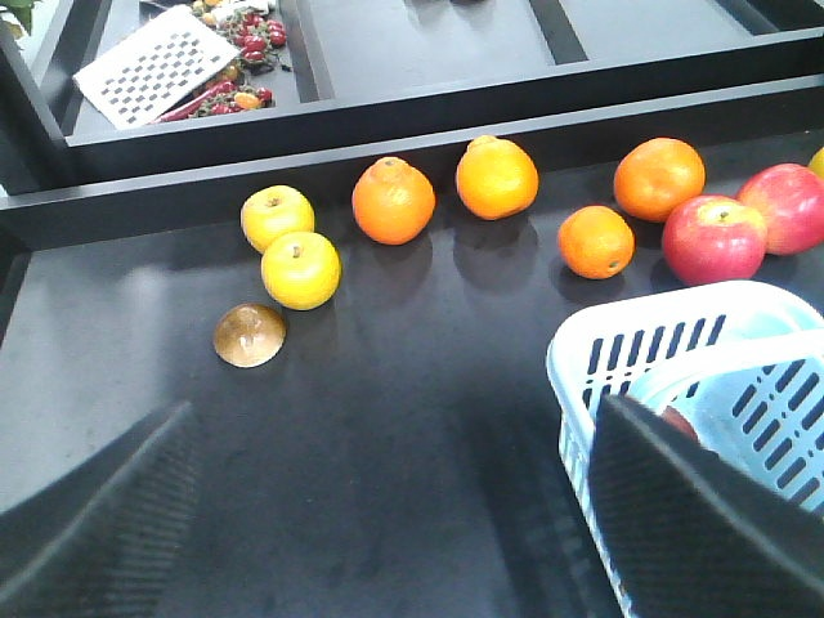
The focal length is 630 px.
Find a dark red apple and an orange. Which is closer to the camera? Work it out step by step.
Dark red apple: at (713, 241), depth: about 60.7 cm
Orange: at (496, 177), depth: about 68.9 cm
Compare the depths: 60.7 < 68.9
Answer: dark red apple
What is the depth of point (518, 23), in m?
1.05
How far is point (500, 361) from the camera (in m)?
0.62
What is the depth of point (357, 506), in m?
0.53
